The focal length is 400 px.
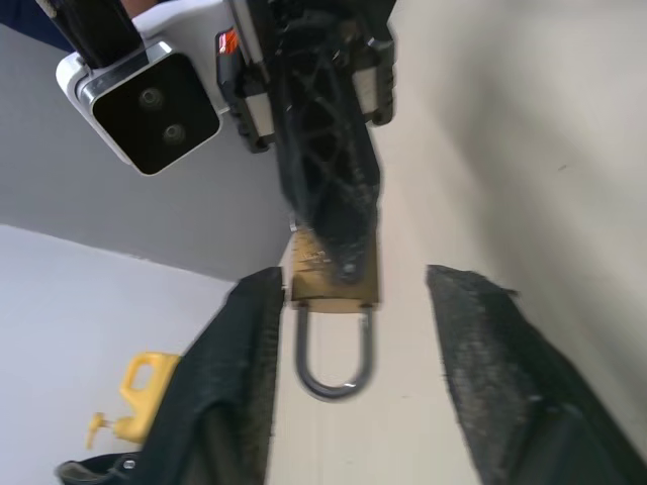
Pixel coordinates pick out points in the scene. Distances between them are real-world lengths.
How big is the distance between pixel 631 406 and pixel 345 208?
0.368ft

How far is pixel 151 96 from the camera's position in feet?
0.468

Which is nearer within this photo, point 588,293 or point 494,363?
point 494,363

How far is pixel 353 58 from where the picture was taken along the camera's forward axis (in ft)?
0.401

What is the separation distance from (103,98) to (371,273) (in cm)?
11.0

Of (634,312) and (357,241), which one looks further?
(634,312)

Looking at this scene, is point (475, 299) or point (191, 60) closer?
point (475, 299)

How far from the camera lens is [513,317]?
0.072 m

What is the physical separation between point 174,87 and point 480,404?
14.1 centimetres

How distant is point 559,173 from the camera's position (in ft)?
0.573

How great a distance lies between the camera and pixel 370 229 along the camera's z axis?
0.328ft

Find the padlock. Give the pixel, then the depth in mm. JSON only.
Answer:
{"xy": [312, 281], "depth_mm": 99}

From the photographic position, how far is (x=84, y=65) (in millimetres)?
136

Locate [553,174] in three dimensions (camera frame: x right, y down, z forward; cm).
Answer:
(10.5, -3.2, 17.8)

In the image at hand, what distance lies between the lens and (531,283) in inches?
6.86

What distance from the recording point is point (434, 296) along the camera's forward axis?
108 millimetres

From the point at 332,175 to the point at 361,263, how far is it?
0.081 ft

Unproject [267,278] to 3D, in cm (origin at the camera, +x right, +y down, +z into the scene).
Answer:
(-1.4, 0.8, 10.0)
